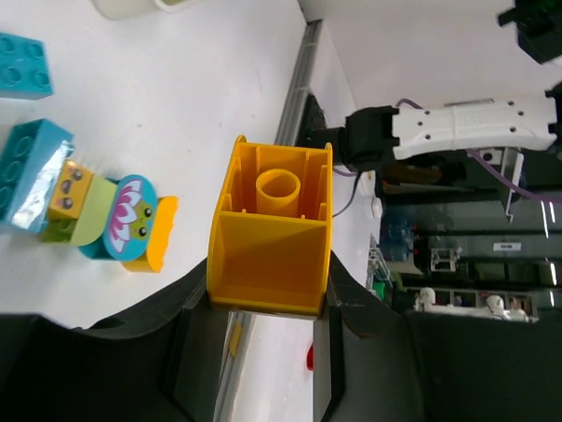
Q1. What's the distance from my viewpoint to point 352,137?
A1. 54.6cm.

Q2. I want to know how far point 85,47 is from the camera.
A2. 26.5cm.

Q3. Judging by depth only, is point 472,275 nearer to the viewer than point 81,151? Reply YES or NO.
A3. NO.

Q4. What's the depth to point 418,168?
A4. 416.5cm.

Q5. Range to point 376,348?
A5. 4.2cm.

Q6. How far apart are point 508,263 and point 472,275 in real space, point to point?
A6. 45.6cm.

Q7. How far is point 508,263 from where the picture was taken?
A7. 450.1cm.

